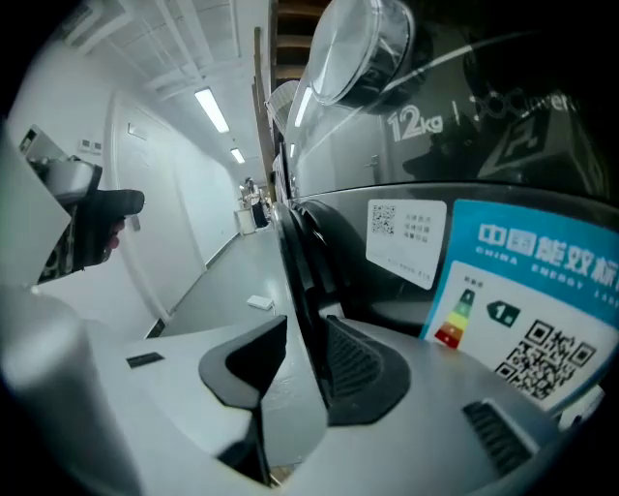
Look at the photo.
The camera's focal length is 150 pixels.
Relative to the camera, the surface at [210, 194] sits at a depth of 248.7 cm.
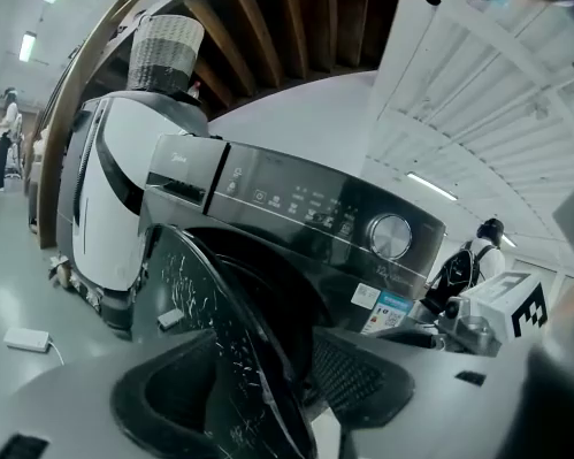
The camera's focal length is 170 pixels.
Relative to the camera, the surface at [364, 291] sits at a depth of 24.9 cm.
